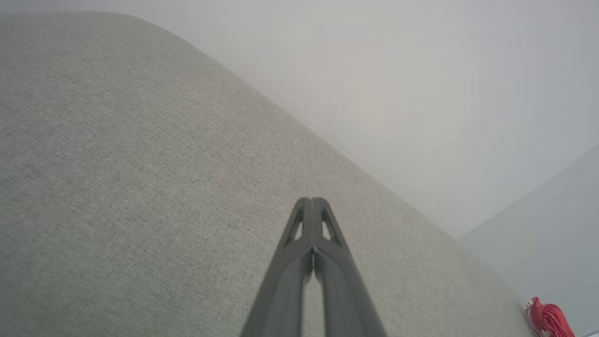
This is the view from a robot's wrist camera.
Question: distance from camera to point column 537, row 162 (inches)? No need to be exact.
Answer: The camera is 26 inches from point column 537, row 162.

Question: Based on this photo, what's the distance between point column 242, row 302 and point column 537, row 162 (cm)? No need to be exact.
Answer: roughly 83 centimeters

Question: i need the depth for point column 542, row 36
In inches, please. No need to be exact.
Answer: That's 20 inches.

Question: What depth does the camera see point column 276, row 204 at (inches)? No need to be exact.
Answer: It's 11 inches away.

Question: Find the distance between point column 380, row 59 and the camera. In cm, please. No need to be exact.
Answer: Its depth is about 59 centimeters.

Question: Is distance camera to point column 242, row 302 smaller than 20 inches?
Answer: Yep

